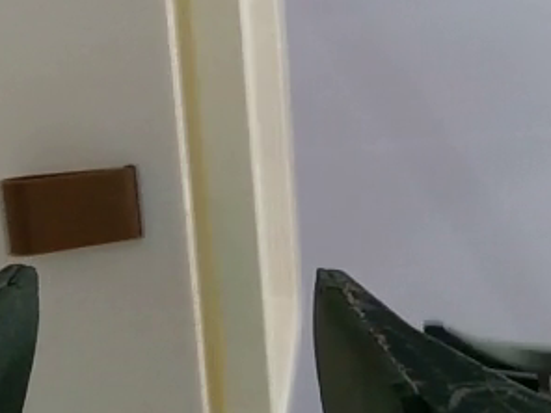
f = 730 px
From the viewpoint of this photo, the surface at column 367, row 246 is 0.891 m away.
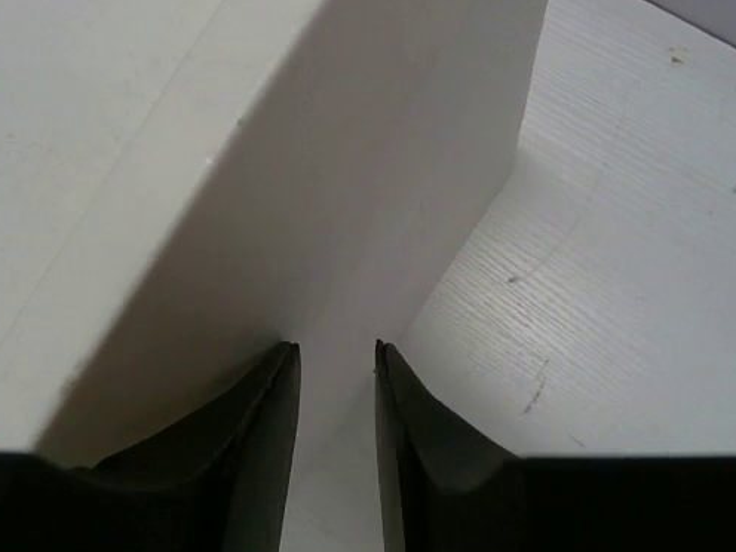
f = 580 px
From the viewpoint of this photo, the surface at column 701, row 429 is 0.310 m away.
